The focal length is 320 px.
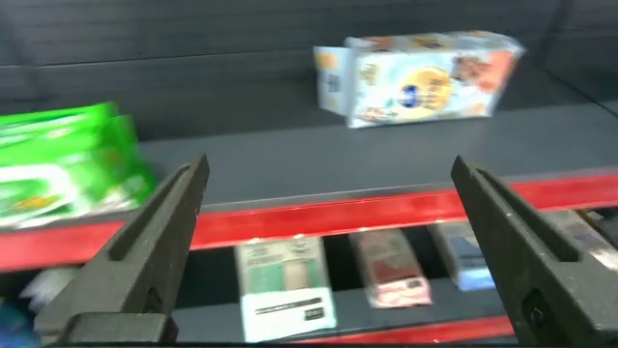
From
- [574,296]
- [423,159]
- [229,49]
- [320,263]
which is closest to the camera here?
[574,296]

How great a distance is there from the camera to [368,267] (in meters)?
0.687

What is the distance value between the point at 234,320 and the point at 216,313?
0.042 metres

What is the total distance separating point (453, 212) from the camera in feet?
1.166

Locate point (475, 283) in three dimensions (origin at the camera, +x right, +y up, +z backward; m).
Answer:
(0.362, -0.224, -0.667)

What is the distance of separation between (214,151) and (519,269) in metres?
0.387

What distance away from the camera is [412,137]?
0.421 m

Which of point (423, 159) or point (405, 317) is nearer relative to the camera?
point (423, 159)

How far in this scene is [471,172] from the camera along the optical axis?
0.115 metres

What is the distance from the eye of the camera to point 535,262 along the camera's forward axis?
8.0 centimetres

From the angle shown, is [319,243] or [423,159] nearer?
[423,159]

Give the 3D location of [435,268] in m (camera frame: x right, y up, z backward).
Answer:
(0.293, -0.203, -0.713)

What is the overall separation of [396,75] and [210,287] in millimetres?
582

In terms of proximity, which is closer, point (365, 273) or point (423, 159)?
point (423, 159)

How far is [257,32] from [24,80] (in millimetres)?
402

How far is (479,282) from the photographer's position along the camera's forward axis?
668 millimetres

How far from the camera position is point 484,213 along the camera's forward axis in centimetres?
10.6

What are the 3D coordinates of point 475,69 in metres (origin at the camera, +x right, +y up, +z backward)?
(0.211, 0.136, -0.389)

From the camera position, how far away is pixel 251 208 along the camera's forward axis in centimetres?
34.8

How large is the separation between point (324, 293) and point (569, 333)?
0.592m

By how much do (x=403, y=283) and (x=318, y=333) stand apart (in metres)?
0.202

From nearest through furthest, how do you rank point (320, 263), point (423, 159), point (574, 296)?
1. point (574, 296)
2. point (423, 159)
3. point (320, 263)

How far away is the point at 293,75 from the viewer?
22.14 inches
